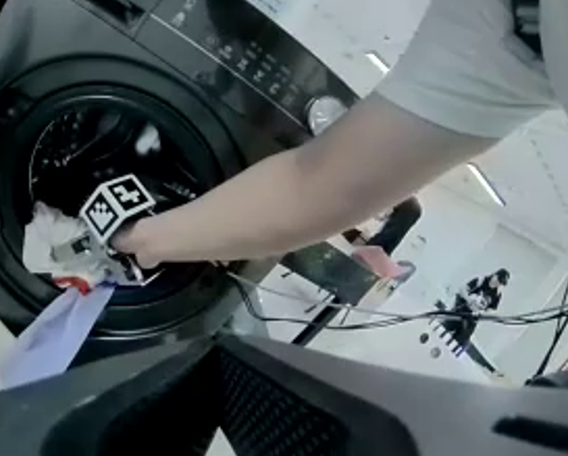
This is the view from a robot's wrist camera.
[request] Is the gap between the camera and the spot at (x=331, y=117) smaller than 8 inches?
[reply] Nope
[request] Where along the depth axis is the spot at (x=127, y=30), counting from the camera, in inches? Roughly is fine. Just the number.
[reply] 13
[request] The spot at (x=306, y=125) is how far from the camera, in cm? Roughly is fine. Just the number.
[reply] 45
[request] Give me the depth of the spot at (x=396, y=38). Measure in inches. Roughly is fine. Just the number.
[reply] 121
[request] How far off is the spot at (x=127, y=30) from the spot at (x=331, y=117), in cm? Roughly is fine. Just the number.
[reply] 32
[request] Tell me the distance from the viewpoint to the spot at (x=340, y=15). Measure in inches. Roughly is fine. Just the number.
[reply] 132
